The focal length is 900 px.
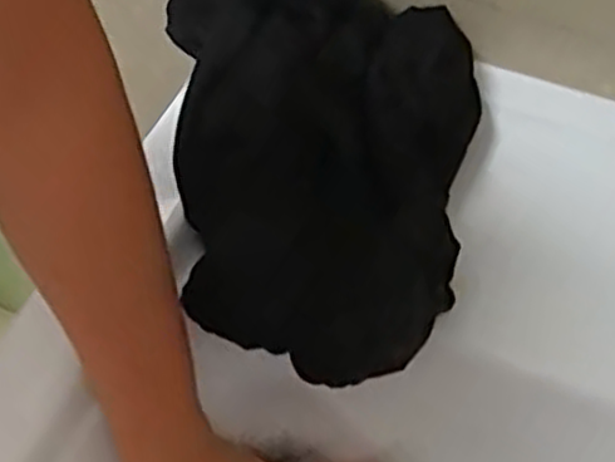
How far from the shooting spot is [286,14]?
0.54m

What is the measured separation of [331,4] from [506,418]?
271mm

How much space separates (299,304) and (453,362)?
0.322ft

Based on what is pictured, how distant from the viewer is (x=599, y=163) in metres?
0.58

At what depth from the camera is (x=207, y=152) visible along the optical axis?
0.53m

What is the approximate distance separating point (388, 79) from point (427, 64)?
0.106 ft

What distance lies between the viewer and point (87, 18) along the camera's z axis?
37.4cm

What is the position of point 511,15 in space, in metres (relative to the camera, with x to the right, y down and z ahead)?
(0.133, -0.140, 0.573)

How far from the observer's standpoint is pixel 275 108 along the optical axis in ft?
1.71

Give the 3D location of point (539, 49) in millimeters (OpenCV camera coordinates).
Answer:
(153, -120, 583)

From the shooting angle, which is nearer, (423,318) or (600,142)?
(423,318)

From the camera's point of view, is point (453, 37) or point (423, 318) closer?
point (423, 318)

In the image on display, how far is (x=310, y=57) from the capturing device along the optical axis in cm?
53.6

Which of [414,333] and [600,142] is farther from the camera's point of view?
[600,142]

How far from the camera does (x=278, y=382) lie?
541 mm

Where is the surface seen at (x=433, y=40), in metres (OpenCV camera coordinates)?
(0.082, -0.123, 0.572)

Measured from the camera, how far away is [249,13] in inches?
21.26

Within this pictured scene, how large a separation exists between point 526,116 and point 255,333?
9.18 inches

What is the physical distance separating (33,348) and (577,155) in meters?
0.35

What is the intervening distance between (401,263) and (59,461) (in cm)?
21.1

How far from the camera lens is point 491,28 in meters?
0.58
